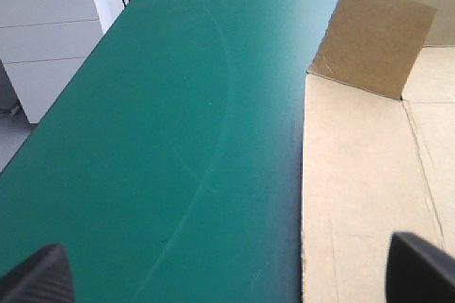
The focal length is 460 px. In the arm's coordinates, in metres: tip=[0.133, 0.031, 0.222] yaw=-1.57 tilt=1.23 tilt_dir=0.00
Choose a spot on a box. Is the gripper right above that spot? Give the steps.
Box: pixel (415, 133)
Where the gripper would land: below the picture
Gap right in the picture: about 0.171 m
Gap up in the picture: about 0.257 m
Picture right, in the arm's axes = (cos(yaw), sin(yaw)) = (cos(-1.57), sin(-1.57)) = (0.001, -1.000)
Picture up, in the arm's axes = (-sin(yaw), cos(yaw)) = (1.000, 0.001)
Move = gap right * picture right + gap up * picture up = 0.171 * (0.001, -1.000) + 0.257 * (1.000, 0.001) = (0.257, -0.171) m
Goal = tip + move = (0.133, 0.031) + (0.257, -0.171) = (0.390, -0.140) m
Distance to move = sqrt(0.257^2 + (-0.171)^2) = 0.309 m
Lined up (within 0.02 m)? 0.309 >= 0.02, so no
